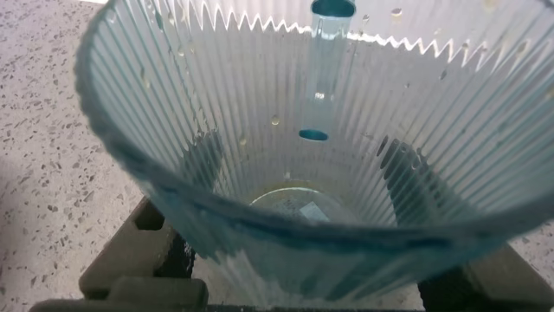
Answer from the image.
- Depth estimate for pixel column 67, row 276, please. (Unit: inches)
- 5.1 in
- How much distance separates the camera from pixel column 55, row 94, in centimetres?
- 18.2 cm
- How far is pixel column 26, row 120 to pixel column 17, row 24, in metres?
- 0.098 m
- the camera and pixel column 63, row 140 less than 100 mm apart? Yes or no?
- no
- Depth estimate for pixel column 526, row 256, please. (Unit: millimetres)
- 149 mm
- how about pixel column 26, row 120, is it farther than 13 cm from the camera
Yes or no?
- yes
